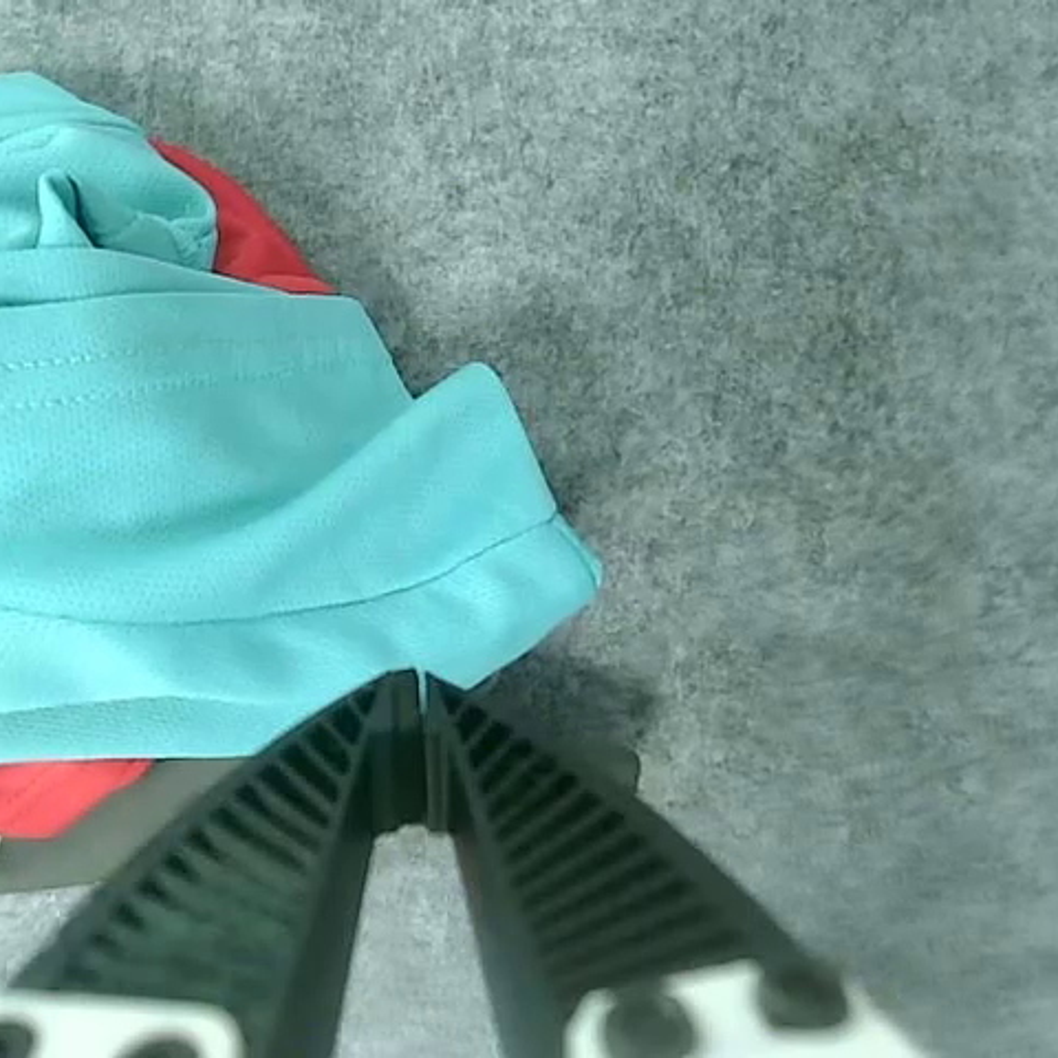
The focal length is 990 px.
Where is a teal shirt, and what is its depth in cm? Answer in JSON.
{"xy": [109, 488], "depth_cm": 17.4}
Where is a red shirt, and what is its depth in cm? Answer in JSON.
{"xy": [241, 230], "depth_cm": 22.7}
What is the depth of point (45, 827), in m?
0.244
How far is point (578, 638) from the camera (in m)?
0.262
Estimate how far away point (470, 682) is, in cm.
20.7
